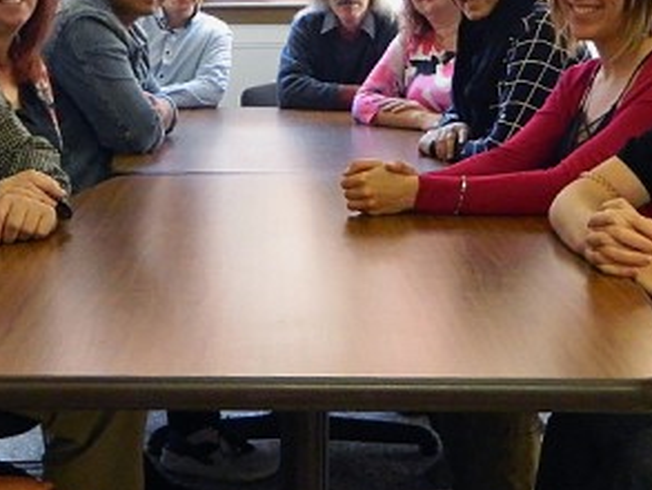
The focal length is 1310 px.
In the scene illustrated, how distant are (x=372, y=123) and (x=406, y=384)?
8.32ft

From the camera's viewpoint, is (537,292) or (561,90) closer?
(537,292)

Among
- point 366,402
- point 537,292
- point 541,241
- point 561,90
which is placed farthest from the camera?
point 561,90

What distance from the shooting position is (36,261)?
165cm

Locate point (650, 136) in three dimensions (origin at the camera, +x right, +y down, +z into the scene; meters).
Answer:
(0.46, -0.15, 1.86)

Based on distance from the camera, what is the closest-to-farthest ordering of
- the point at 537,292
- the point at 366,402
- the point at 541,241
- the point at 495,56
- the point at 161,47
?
the point at 366,402
the point at 537,292
the point at 541,241
the point at 495,56
the point at 161,47

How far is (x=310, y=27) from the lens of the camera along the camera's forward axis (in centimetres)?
431

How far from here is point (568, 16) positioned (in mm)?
2265

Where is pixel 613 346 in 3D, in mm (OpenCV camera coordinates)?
(270, 95, 1244)

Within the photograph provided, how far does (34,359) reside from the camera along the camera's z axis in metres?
1.20

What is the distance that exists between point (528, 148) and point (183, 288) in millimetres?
1013

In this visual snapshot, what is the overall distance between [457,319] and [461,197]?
68 cm

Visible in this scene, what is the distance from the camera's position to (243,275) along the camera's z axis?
1.54m

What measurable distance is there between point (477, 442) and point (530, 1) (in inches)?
43.8

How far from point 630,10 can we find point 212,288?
41.7 inches

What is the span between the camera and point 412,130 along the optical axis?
11.4ft

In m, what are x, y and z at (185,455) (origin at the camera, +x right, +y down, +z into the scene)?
(-0.33, 0.50, 3.11)

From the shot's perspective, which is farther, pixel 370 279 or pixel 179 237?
pixel 179 237

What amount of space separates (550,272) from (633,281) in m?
0.10

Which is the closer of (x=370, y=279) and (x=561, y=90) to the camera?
(x=370, y=279)

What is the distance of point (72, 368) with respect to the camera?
1.17m

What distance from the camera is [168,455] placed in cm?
312

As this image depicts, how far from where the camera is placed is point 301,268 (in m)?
1.58
